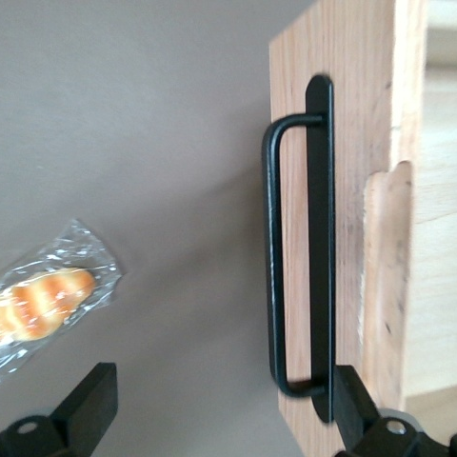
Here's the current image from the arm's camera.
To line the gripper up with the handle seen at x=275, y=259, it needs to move 2.6 cm right.
